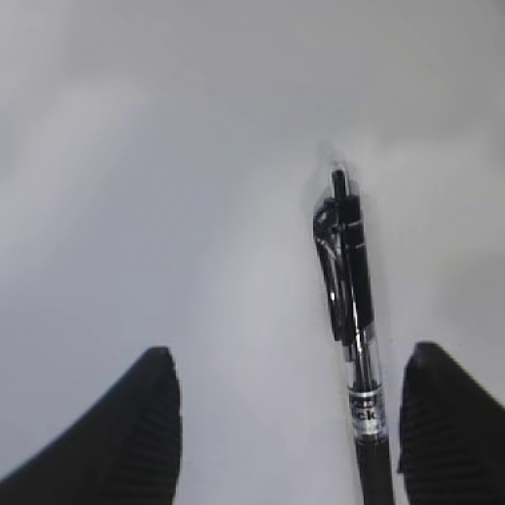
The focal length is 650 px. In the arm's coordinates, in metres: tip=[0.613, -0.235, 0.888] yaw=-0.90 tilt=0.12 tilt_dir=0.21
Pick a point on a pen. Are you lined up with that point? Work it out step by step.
Pen: at (337, 221)
Where the gripper would land: (266, 214)
Gap right in the image ~ 0.021 m
Gap up in the image ~ 0.000 m
Image right, in the arm's axes = (cos(yaw), sin(yaw)) = (cos(-0.90), sin(-0.90)) = (0.622, -0.783)
Image up, in the arm's axes = (-sin(yaw), cos(yaw)) = (0.783, 0.622)
Move = gap right * image right + gap up * image up = 0.021 * (0.622, -0.783) + 0.000 * (0.783, 0.622) = (0.013, -0.016) m
Goal = tip + move = (0.613, -0.235) + (0.013, -0.016) = (0.626, -0.251) m
Length of the move = sqrt(0.013**2 + (-0.016)**2) = 0.021 m
Lined up (within 0.02 m)? 0.021 >= 0.02, so no
